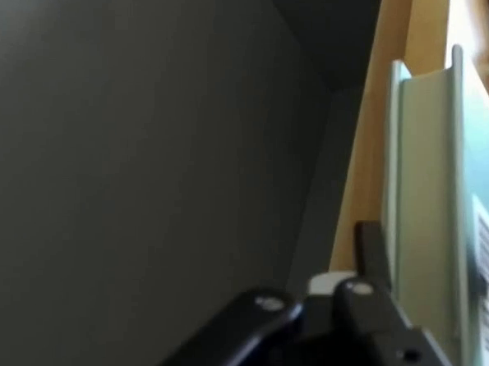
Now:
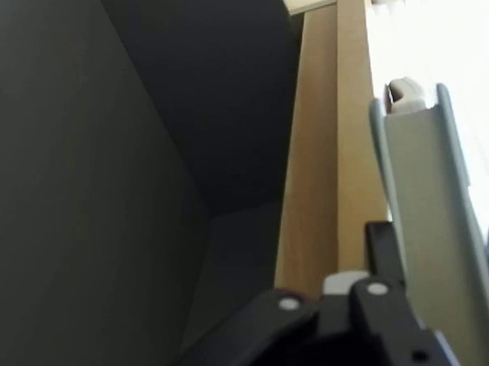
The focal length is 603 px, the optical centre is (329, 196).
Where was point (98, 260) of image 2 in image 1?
[216, 149]
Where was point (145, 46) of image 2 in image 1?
out of view
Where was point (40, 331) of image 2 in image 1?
[168, 217]
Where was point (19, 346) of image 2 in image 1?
[151, 232]
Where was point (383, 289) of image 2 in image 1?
on the gripper
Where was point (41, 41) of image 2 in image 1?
out of view
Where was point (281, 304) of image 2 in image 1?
on the gripper
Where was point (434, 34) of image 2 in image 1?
out of view
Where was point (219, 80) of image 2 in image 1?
out of view
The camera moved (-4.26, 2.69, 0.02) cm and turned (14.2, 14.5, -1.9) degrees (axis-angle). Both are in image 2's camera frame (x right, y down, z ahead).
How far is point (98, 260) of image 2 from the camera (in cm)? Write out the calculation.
Match in image 1: (216, 149)
Lens distortion: small
With the camera's turn undone = (216, 149) rotated by (-14.2, -14.5, 1.9) degrees = (42, 296)
Disparity in x = 42 - 98 = -56 px
Pixels from centre = 42 - 329 = -287 px
Depth = (focal length * move right - pixels from centre * move ahead) / disparity = (603 * (-4.26) - (-287) * 0.02) / (-56) = (-2568.78 - (-5.74)) / (-56) = -2563.04 / (-56) = 45.8 cm
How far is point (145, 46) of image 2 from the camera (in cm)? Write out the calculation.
Match in image 1: out of view, so can't triangulate
Depth by eye: about 56.3 cm
